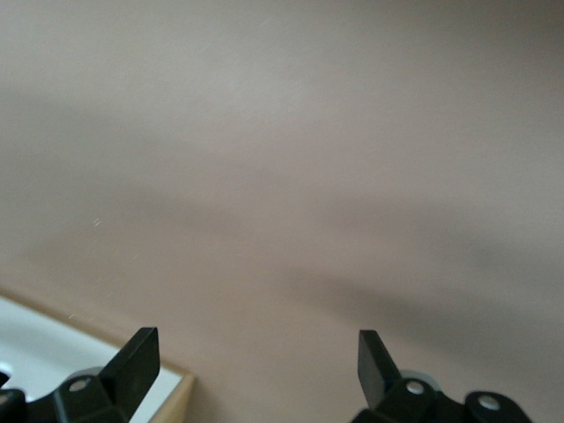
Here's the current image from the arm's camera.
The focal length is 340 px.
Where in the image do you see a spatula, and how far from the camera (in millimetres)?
no spatula in view
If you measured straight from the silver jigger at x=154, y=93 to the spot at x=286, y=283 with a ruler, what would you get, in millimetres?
silver jigger not visible
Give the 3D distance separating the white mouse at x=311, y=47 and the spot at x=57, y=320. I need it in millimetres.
not visible
Point to a white panel.
x=35, y=344
